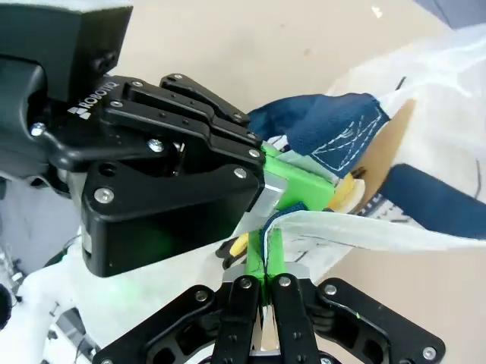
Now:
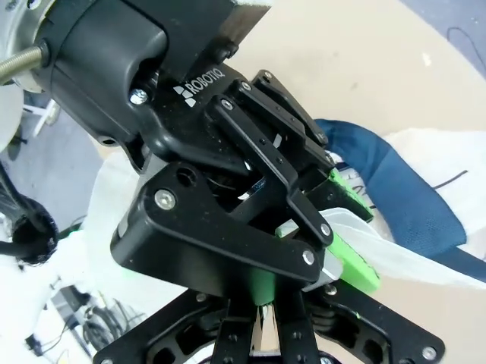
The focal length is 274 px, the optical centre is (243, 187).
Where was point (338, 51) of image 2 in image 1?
[284, 20]
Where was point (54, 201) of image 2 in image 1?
[48, 232]
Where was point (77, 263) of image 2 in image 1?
[72, 286]
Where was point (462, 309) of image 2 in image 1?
[467, 259]
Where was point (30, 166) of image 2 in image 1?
[18, 202]
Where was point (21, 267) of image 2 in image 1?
[19, 300]
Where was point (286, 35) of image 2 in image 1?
[229, 16]
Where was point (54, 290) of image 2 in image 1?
[54, 316]
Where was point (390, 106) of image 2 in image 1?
[347, 64]
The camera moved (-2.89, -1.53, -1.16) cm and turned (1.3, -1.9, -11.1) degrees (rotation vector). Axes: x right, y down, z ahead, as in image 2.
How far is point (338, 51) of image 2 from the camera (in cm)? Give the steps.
Same point in image 1: (284, 20)
Lens distortion: too large to triangulate
Estimated depth ≈ 39.3 cm
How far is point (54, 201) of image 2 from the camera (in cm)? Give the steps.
Same point in image 1: (48, 232)
Lens distortion: too large to triangulate
Estimated depth ≈ 195.7 cm
